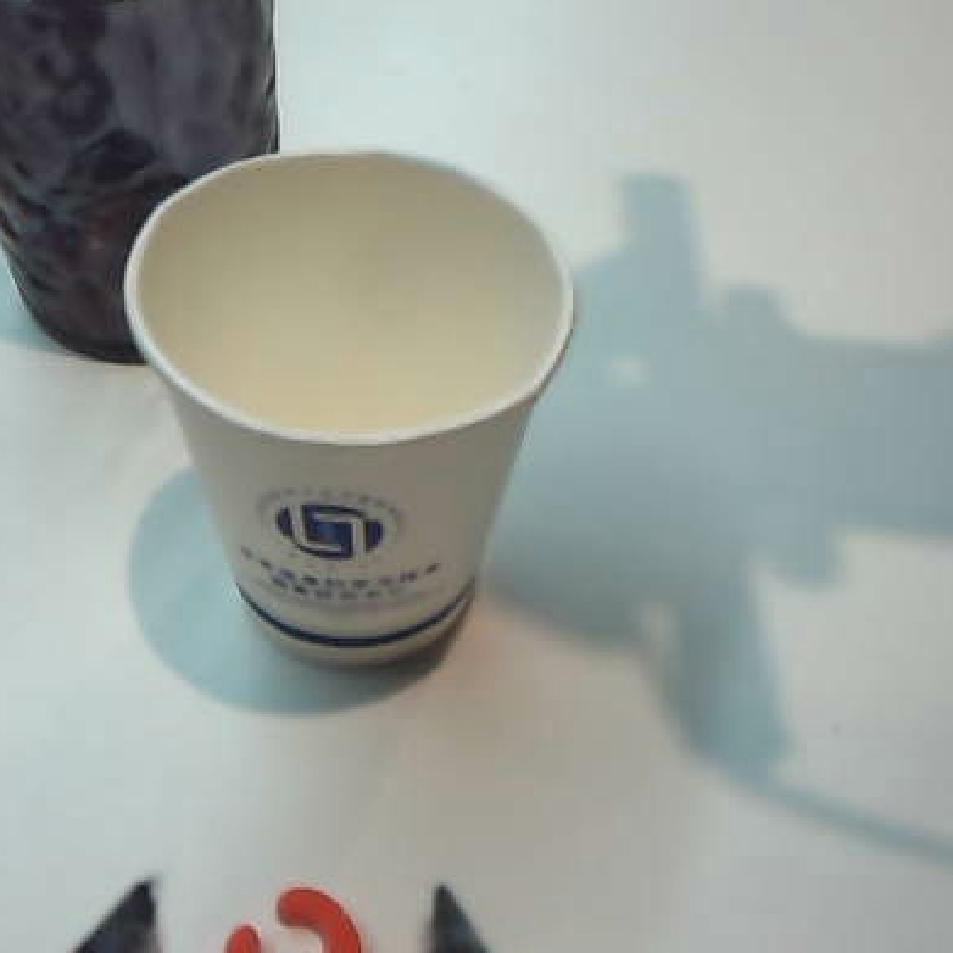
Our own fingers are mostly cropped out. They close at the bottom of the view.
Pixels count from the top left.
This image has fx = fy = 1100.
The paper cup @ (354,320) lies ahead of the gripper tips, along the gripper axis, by 14.9 centimetres.
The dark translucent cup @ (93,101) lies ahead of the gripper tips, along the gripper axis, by 17.3 centimetres.
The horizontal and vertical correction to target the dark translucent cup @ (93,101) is 5.5 centimetres left and 3.8 centimetres up.
